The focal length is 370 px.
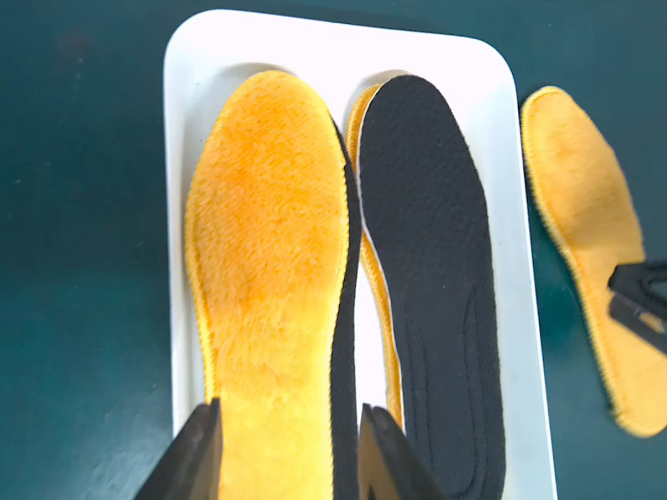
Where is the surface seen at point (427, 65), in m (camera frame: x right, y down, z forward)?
(0.053, -0.101, 0.215)

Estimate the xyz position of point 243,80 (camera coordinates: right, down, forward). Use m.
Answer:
(-0.049, -0.086, 0.190)

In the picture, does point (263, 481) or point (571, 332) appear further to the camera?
point (571, 332)

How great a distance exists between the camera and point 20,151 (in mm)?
156

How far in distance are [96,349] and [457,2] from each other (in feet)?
0.94

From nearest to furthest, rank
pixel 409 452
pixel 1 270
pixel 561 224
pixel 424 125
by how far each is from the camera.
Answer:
pixel 409 452, pixel 1 270, pixel 424 125, pixel 561 224

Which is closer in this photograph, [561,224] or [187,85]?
[187,85]

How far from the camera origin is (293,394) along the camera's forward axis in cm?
17.4

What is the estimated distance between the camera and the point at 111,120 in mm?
170

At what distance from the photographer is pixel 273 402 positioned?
17.0 cm

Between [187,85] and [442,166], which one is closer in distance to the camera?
[187,85]

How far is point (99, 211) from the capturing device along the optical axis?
0.17 metres

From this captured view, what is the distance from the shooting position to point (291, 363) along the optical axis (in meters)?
0.17

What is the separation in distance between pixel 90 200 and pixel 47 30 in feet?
0.27

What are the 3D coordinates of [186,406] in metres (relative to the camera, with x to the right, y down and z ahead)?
(-0.072, 0.071, 0.179)

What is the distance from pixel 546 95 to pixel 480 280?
13.7 cm

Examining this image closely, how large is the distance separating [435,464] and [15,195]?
242 mm

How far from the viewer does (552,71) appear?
0.891 feet

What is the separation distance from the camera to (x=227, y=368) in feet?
0.54

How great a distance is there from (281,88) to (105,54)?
0.09 meters

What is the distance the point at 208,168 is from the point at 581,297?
0.26 metres

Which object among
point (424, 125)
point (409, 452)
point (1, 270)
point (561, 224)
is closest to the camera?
point (409, 452)

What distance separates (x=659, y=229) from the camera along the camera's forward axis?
0.30m
